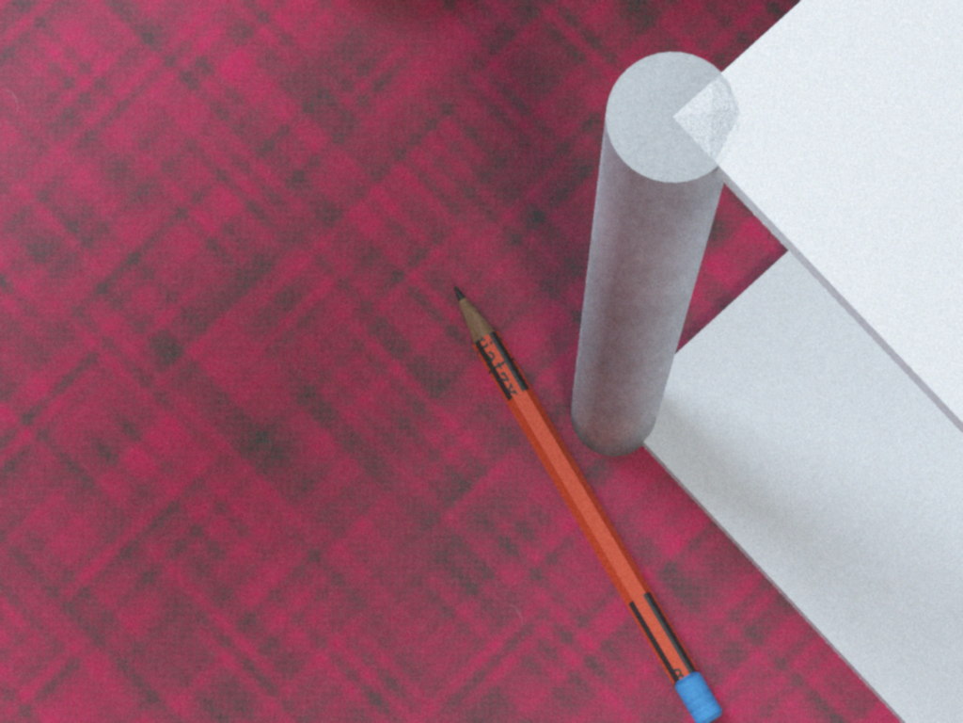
Estimate depth: the spot at pixel 400,437. [cm]
=> The camera sees the spot at pixel 400,437 at a depth of 89cm.
I want to know how far the pencil at 591,516 is from the camera. [cm]
=> Along the camera's viewing axis, the pencil at 591,516 is 88cm out.
Estimate how far from the lens the spot at pixel 716,254 is. [cm]
=> The spot at pixel 716,254 is at a depth of 90cm.
Is the separation between the spot at pixel 939,598 and the camera under 45cm? Return a boolean.
=> False
Measure how far the pencil at 591,516 and the spot at pixel 554,590 are from each other. [cm]
=> The Euclidean distance from the pencil at 591,516 to the spot at pixel 554,590 measures 2cm.
Pick the farther one: the spot at pixel 778,414 or the spot at pixel 656,228.
=> Of the pair the spot at pixel 778,414 and the spot at pixel 656,228, the one farther out is the spot at pixel 778,414.
